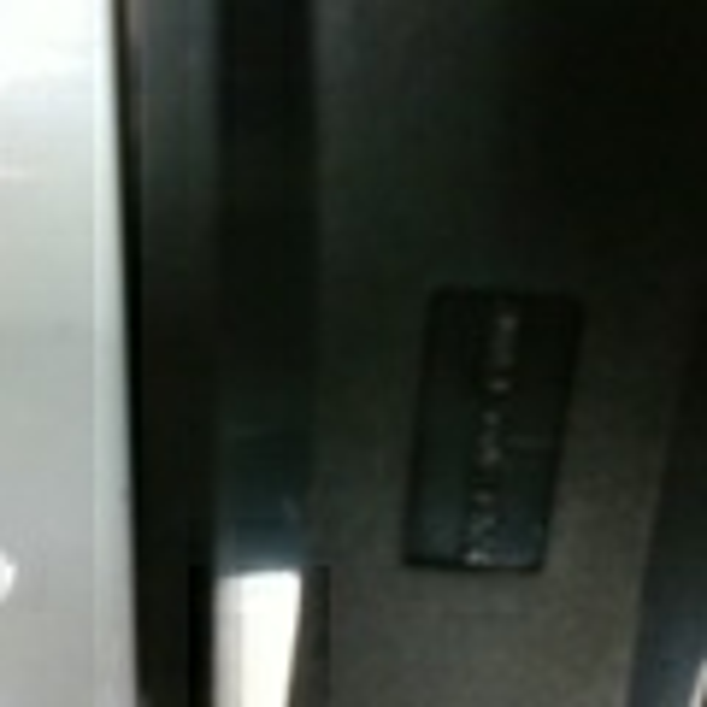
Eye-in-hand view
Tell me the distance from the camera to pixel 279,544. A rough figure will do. Approximately 0.06 m.
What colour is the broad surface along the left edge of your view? White or light grey
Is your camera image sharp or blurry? Blurry
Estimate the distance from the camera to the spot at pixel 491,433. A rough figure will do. Estimated at 0.06 m.
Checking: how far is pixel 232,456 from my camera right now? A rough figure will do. Depth: 0.06 m.
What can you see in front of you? A dark rectangular patch with faint pale markings on a dark grey surface, dark vertical bands, a pale surface on the left and a bright white patch near the bottom.
